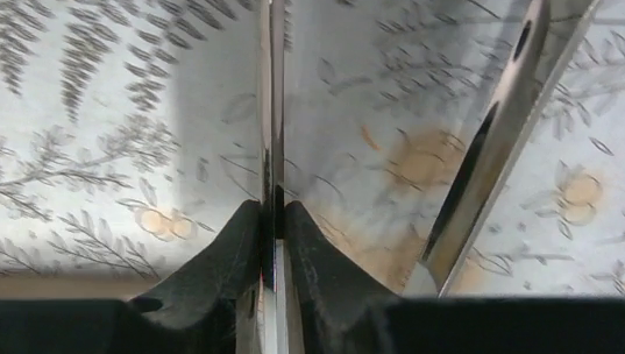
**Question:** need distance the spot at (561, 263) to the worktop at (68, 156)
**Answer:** 6.2 inches

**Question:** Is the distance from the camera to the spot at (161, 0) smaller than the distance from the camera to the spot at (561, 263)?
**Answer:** yes

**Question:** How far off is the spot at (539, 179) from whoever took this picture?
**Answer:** 5.9 inches

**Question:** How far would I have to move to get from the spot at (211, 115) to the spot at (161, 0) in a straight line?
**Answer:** 1.3 inches

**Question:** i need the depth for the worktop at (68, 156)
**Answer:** 5.9 inches

